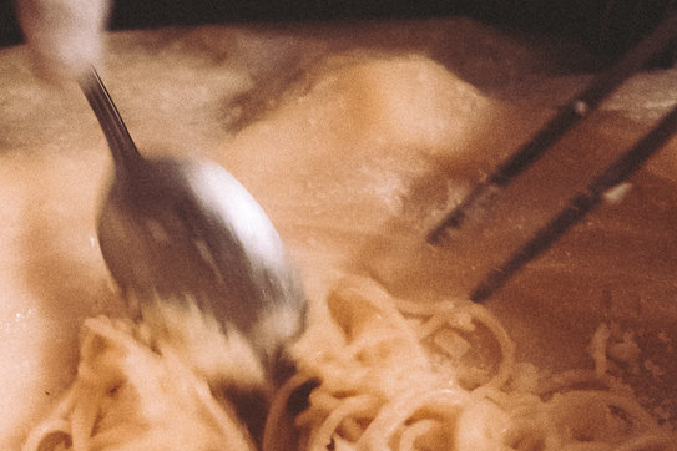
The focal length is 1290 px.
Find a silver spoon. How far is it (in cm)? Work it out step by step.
Location: (195, 241)
Edge pixels: (79, 80), (292, 338)
Size in pixels = √((292 − 79)² + (338 − 80)²) = 335 px
Physical size ≈ 8.2 cm
Depth = focal length × physical size / size in pixels = 1290 × 8.2 / 335 = 31.6 cm
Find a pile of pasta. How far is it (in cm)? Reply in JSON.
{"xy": [373, 434], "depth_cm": 30.3}
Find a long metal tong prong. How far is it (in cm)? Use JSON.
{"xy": [672, 28], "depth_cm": 31.6}
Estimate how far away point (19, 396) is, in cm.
34.4
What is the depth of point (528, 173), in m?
0.353
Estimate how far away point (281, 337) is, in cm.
32.8
